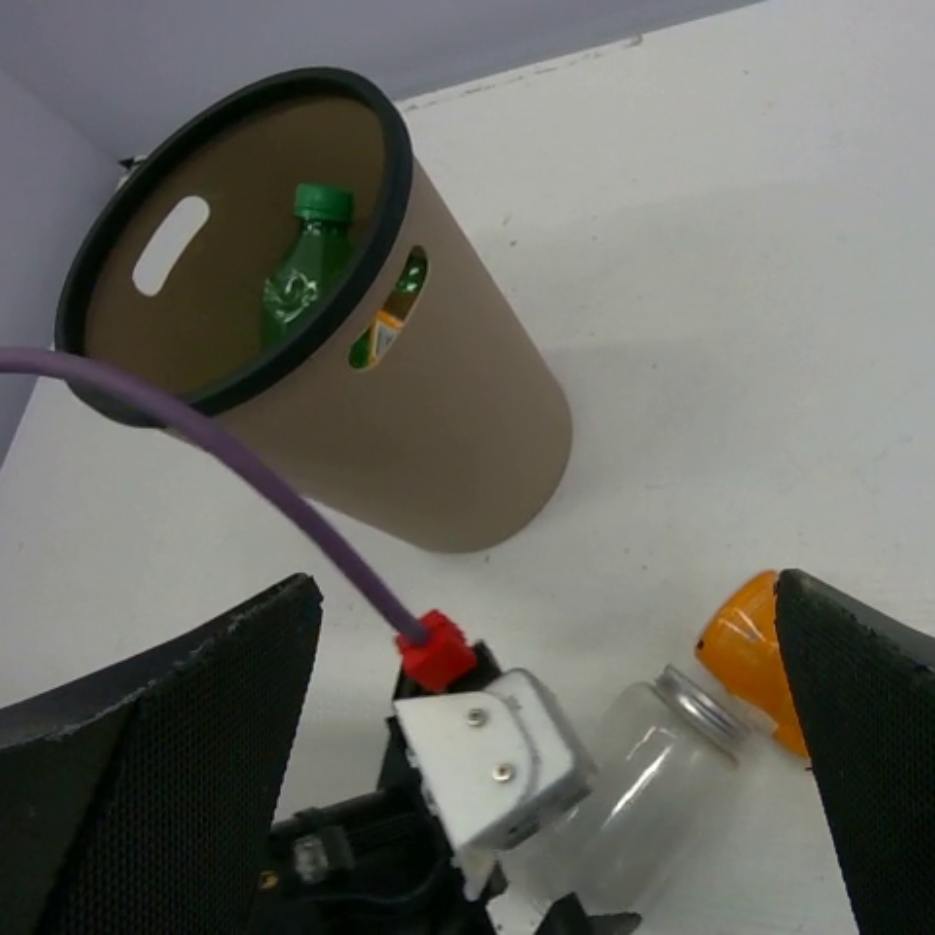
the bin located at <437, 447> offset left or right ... left 6.0 cm
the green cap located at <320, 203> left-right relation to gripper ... left
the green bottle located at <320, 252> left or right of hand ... left
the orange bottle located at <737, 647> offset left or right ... right 9.0 cm
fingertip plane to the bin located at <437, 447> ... 18.5 cm
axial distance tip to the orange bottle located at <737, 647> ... 9.5 cm
